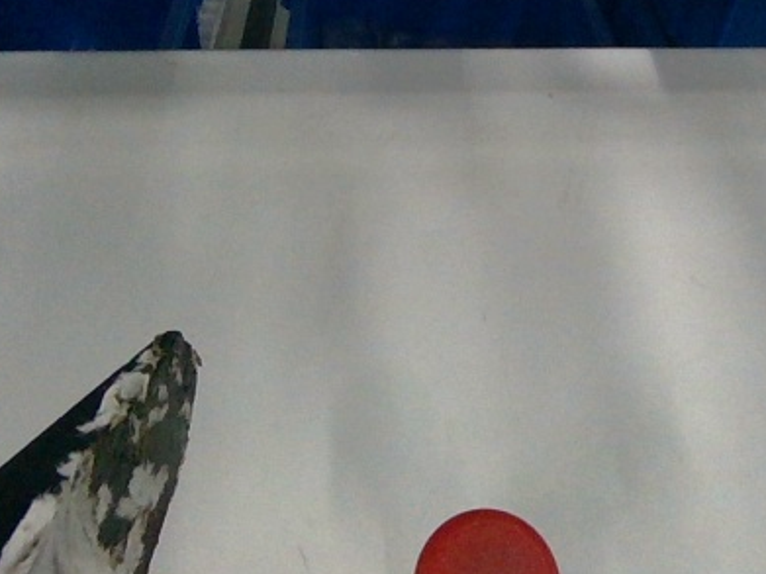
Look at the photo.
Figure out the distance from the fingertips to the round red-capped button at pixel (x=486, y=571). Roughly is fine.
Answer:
Distance is 5 in.
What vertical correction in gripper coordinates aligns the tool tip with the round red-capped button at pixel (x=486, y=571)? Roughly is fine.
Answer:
Move the gripper 5 in down.
